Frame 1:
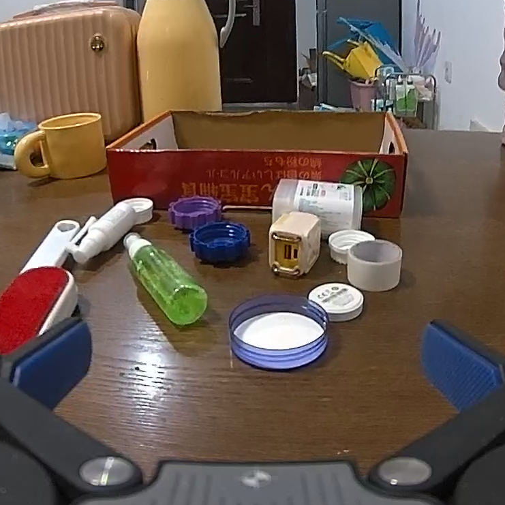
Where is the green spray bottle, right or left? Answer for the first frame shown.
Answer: left
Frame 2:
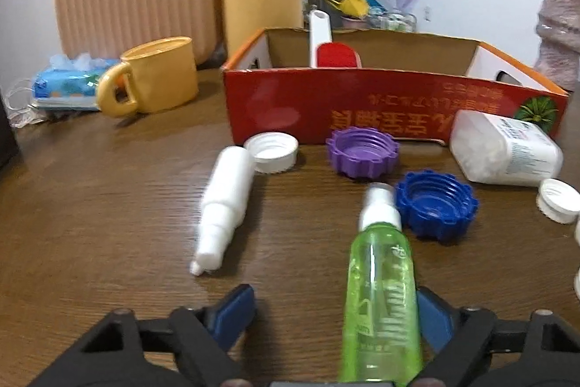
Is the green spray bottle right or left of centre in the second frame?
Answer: right
